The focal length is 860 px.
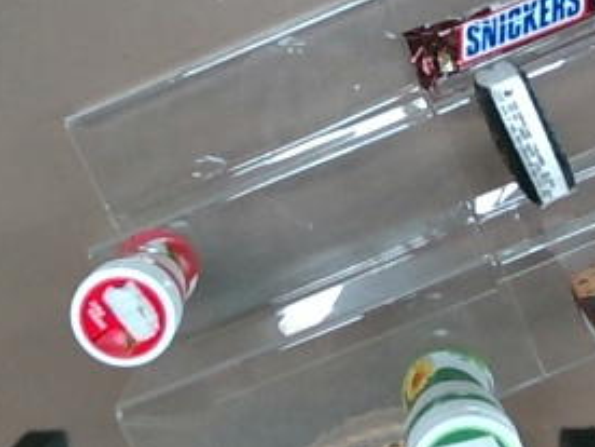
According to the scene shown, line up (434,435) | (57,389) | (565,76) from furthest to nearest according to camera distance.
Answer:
1. (57,389)
2. (565,76)
3. (434,435)

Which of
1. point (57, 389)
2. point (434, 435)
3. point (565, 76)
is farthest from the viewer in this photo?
point (57, 389)

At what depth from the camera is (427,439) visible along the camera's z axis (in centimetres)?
35.2

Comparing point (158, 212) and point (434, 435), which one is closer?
point (434, 435)

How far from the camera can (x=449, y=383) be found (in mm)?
377

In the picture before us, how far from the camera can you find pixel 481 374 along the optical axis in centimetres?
38.5

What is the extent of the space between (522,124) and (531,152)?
0.053ft

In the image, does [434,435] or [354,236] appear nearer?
[434,435]

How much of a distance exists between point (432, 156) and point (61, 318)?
0.281 metres

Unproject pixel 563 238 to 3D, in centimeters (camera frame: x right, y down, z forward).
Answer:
(16.2, 1.0, 51.1)

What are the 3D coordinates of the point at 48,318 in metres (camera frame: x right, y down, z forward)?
(-0.171, 0.064, 0.623)

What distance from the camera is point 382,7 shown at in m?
0.553

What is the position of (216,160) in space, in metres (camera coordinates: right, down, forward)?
(-0.054, -0.043, 0.582)

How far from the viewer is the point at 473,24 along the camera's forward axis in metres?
0.481

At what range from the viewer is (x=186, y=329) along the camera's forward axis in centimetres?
60.2

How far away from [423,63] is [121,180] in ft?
0.733

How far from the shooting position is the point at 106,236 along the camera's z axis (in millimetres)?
604

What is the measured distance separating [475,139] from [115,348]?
277mm

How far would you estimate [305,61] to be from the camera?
0.563 metres

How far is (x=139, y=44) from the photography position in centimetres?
57.0

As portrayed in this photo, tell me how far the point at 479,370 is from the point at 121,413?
210 millimetres

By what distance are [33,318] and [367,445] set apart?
0.253 meters
